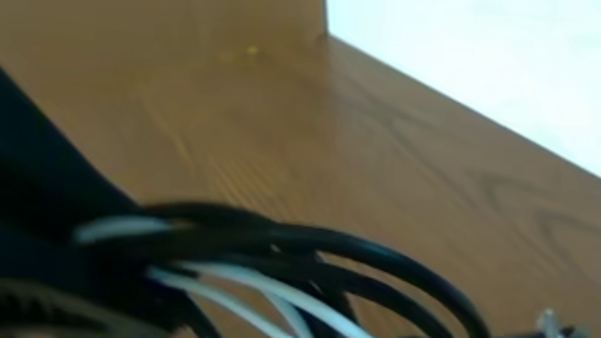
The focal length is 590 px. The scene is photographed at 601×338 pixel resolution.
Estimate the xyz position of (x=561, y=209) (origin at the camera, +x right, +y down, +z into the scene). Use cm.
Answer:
(26.2, 4.0, 56.4)

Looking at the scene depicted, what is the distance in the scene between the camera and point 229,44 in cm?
99.3

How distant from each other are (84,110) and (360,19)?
1.415 ft

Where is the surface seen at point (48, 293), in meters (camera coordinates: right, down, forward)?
(-0.051, 0.026, 0.128)

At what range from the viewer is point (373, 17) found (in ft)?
3.00

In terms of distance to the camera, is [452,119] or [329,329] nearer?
[329,329]

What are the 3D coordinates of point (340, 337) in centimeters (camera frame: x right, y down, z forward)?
(0.9, 3.5, 12.3)

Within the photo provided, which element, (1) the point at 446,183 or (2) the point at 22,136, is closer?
(2) the point at 22,136

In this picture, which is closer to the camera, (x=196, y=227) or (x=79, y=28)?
(x=196, y=227)

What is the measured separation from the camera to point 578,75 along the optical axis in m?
0.59

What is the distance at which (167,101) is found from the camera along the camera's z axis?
2.875 ft

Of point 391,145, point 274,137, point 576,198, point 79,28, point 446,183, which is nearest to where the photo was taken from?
point 576,198

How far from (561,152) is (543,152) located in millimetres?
21

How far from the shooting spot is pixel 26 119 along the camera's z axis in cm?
13.7

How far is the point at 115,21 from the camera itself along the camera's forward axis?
0.90 m

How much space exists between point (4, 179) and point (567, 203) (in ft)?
1.81

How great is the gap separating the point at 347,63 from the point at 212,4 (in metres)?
0.23

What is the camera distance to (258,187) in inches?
26.11

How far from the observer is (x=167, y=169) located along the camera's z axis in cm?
71.5

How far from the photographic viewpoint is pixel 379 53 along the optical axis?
3.079 feet

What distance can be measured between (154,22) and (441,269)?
611mm

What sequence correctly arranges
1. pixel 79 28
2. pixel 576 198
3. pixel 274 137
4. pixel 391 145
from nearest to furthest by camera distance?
pixel 576 198 → pixel 391 145 → pixel 274 137 → pixel 79 28

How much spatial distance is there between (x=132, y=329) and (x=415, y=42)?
0.76 meters
